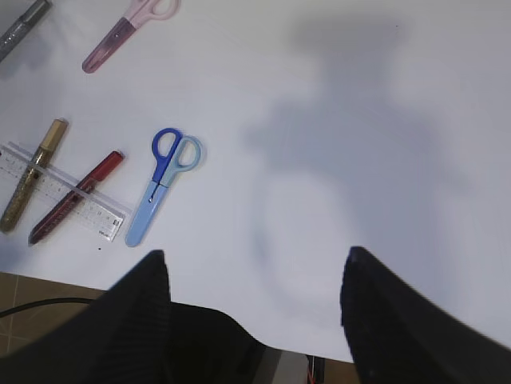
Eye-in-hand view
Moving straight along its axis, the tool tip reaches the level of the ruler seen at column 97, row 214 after 9.8in.
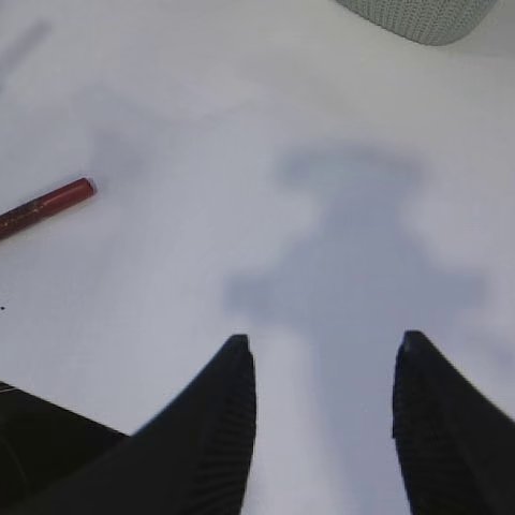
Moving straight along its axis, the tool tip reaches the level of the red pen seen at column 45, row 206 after 8.9in.
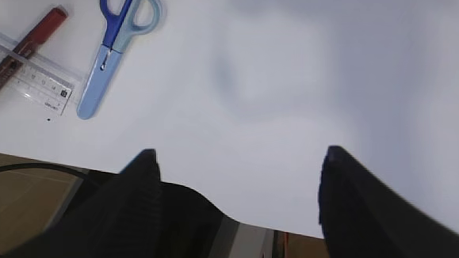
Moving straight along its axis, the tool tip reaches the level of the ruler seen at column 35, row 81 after 8.5in.
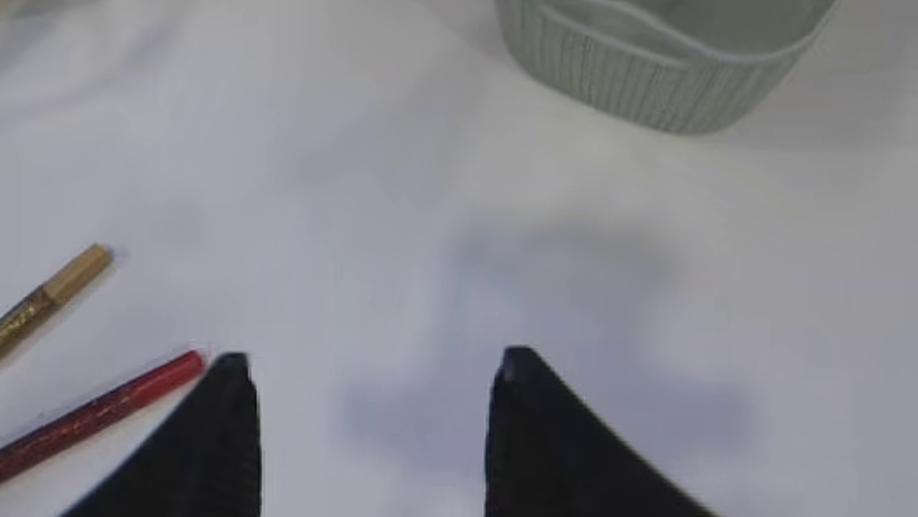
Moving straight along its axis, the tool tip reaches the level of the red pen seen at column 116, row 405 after 8.6in.
